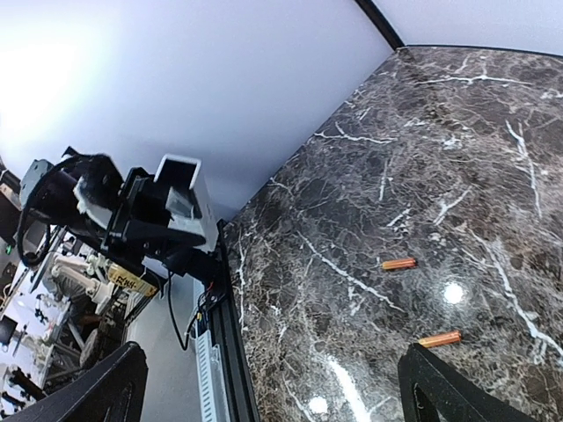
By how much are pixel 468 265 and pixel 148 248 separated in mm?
331

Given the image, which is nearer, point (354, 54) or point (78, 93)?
point (78, 93)

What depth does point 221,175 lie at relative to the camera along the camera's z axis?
79.1cm

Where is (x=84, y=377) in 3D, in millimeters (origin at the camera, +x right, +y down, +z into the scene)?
(-54, 47, 65)

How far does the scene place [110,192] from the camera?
268 mm

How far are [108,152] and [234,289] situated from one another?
478 mm

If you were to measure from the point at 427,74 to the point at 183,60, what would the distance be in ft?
1.84

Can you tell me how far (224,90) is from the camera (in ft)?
2.31

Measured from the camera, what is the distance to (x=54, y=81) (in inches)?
22.82

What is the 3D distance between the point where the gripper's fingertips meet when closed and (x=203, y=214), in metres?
0.21

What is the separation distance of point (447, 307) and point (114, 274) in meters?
0.90

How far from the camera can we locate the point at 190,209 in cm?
28.1

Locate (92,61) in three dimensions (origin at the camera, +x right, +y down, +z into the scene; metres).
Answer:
(-0.447, -0.371, 0.592)

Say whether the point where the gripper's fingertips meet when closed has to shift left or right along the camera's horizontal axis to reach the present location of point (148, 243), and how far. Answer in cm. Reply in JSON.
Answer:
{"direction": "left", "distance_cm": 12.0}

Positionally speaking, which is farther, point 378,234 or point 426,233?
point 378,234

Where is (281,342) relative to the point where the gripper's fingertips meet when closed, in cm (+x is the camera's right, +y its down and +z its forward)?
(1.2, 14.0, 32.0)

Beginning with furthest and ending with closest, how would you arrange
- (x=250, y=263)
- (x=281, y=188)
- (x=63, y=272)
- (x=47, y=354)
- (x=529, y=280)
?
(x=47, y=354), (x=63, y=272), (x=281, y=188), (x=250, y=263), (x=529, y=280)

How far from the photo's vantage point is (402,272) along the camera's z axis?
340 mm

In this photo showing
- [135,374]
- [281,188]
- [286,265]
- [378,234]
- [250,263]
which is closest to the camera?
[135,374]

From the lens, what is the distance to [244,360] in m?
0.45

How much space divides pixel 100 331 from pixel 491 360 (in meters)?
2.24

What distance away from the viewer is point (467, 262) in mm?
279

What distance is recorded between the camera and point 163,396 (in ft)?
1.75

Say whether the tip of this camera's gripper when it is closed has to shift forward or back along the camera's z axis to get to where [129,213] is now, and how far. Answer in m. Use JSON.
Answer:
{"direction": "forward", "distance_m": 0.180}

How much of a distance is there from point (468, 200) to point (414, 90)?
0.32 m

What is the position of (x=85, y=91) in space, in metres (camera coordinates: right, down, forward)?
(-0.472, -0.302, 0.618)

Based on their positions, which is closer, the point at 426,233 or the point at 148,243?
the point at 148,243
